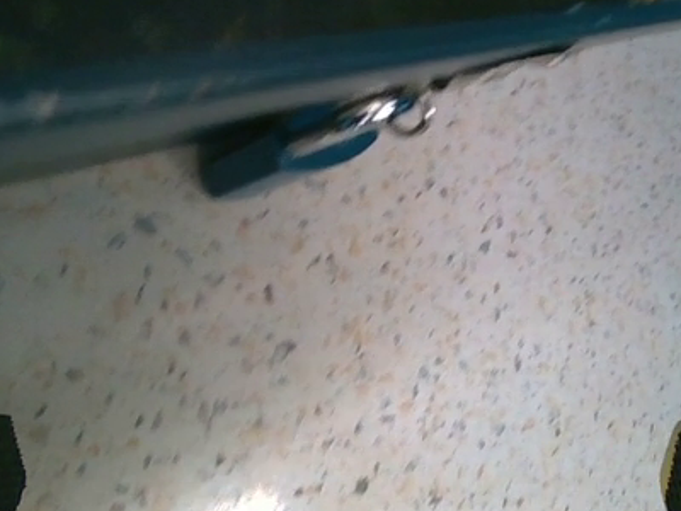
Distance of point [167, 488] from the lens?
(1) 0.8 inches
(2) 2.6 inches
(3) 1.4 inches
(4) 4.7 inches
4
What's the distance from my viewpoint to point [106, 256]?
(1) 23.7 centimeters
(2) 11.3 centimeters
2
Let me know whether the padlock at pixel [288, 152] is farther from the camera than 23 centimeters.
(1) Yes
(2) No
2
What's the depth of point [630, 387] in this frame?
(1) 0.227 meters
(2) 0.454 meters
1
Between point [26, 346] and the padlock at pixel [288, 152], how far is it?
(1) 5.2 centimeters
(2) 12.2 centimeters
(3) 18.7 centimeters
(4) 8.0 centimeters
1
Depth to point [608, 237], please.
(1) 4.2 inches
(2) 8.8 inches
2
